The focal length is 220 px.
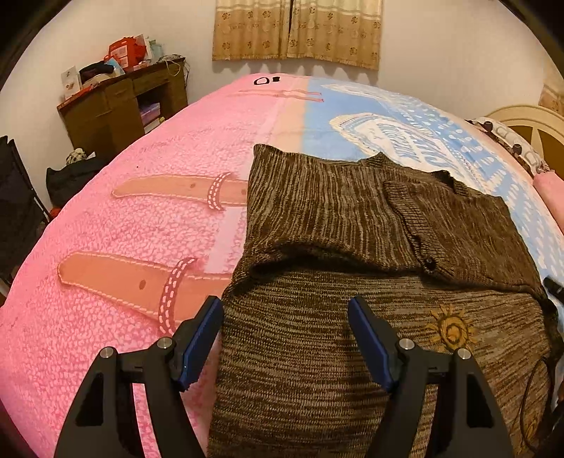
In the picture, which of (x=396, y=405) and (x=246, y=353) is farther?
(x=246, y=353)

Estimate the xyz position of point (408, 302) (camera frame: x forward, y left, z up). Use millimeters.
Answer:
(134, -90, -43)

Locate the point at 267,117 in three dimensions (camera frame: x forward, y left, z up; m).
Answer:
(0.349, 0.031, 0.229)

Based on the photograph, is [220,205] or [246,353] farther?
[220,205]

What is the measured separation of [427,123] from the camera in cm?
49.6

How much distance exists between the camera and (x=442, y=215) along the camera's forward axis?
0.185m

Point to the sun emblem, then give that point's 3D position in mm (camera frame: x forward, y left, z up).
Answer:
[451, 331], at (116, -126, -66)

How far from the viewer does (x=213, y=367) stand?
10.6cm

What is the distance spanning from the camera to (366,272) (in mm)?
151

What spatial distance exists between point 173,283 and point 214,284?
0.031 meters

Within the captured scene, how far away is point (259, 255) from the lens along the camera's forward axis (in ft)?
0.438

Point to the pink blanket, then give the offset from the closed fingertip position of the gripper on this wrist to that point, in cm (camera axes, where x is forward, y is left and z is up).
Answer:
[116, 225], offset (3.4, 16.3, 5.2)

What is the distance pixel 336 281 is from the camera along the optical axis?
0.476ft

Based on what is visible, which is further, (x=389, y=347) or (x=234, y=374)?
(x=234, y=374)

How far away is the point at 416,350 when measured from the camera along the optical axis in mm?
65

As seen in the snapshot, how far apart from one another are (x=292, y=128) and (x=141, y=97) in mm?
1737

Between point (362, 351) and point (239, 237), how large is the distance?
123 mm

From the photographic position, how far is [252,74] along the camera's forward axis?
2.962 ft

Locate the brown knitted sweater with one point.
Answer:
(352, 246)

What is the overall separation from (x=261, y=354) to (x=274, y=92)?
660mm
